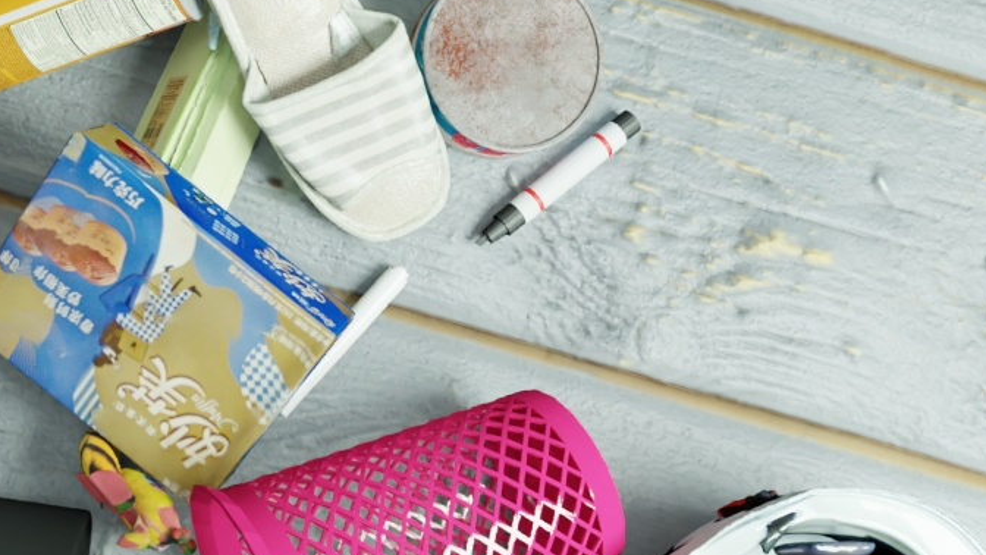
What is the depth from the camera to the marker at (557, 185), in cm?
94.9
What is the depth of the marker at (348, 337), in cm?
92.6
